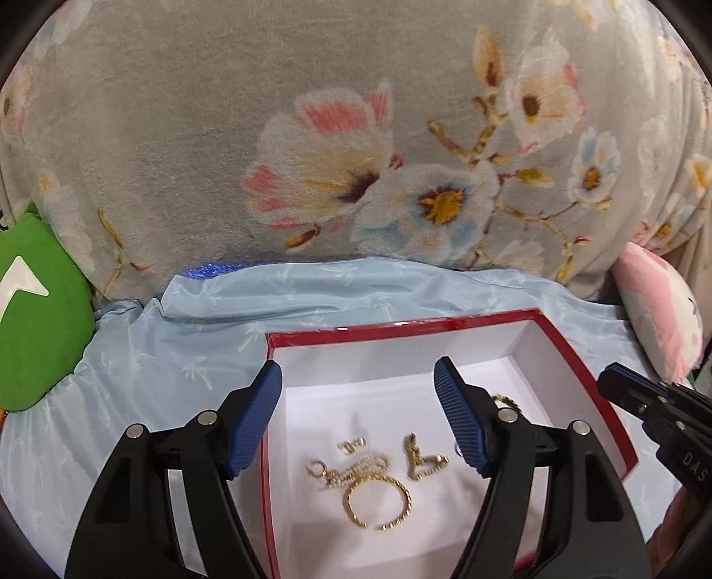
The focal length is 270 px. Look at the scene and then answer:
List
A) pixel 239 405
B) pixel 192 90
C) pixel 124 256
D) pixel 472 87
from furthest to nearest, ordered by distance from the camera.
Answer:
pixel 124 256 → pixel 472 87 → pixel 192 90 → pixel 239 405

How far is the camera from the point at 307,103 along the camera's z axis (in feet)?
0.76

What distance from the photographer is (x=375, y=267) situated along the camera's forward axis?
1.280 feet

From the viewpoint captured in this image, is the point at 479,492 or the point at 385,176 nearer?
the point at 479,492

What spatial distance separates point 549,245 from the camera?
0.43m

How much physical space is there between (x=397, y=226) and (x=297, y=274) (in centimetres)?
15.4

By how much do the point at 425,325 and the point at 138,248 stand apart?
1.307ft

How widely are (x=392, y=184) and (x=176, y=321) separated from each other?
356mm

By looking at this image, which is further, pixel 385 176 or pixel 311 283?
pixel 311 283

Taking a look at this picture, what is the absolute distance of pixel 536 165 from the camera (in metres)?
0.31

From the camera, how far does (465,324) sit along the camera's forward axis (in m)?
0.28

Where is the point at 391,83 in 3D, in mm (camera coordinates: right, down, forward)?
(37, -215, 227)

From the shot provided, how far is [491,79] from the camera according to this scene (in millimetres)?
221

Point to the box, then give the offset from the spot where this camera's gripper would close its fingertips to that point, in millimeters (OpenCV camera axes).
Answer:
(579, 365), offset (255, 53, 97)

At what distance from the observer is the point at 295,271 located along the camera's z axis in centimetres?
36.8

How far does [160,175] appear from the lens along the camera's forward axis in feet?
0.81

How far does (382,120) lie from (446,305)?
0.26 m

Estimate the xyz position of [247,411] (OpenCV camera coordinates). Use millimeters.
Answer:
(-36, 41, 80)
